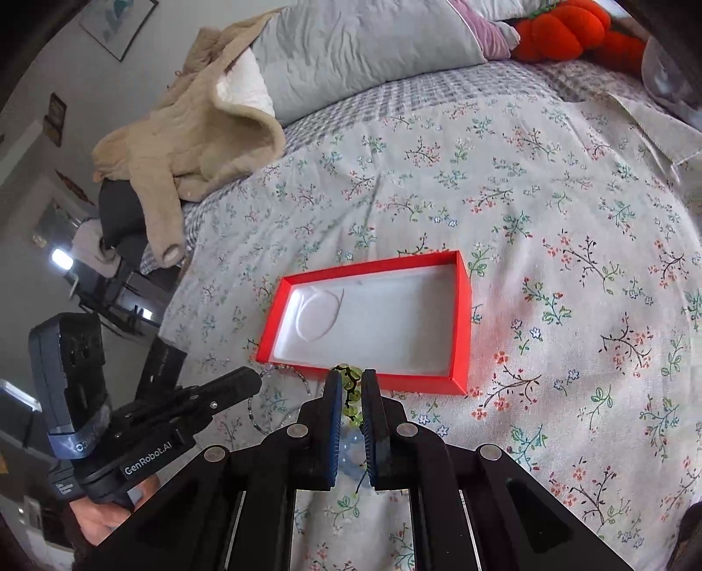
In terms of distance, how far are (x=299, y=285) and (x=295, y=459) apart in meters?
0.218

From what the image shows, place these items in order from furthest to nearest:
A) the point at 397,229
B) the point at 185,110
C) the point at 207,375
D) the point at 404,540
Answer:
the point at 185,110 > the point at 207,375 > the point at 397,229 > the point at 404,540

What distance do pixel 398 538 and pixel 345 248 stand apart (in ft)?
0.981

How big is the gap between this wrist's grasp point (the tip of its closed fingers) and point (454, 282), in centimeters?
10.6

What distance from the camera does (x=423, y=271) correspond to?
0.658ft

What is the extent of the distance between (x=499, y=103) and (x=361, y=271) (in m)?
0.346

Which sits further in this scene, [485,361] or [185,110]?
[185,110]

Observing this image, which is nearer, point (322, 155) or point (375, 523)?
point (375, 523)

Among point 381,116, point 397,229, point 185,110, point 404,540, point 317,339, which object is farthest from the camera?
point 185,110

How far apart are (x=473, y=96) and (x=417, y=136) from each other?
0.129 metres

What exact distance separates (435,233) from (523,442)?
209mm

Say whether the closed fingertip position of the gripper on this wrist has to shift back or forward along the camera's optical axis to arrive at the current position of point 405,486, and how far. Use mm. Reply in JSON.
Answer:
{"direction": "back", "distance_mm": 67}

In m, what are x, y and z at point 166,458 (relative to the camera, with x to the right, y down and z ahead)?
(-0.092, 0.074, 0.095)

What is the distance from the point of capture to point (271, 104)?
52.6 cm

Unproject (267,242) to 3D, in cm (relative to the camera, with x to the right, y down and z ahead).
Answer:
(-14.2, -11.2, 43.0)

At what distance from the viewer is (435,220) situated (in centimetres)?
26.7

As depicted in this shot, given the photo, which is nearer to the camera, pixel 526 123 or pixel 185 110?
pixel 526 123

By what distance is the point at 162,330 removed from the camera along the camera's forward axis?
524 millimetres

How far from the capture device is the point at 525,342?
0.576 feet

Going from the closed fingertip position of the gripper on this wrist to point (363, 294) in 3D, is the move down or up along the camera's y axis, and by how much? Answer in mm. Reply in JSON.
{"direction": "up", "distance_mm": 49}

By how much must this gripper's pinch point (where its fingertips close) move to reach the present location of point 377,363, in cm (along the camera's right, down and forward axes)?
(1.7, 0.3, 6.2)

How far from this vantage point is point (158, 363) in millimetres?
390

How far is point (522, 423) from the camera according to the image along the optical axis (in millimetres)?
153

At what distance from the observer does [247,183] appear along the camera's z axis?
0.511 meters

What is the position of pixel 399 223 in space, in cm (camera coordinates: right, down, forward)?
(5.3, -9.5, 28.9)

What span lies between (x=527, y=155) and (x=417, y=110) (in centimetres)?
19.2

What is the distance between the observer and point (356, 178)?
0.386 meters
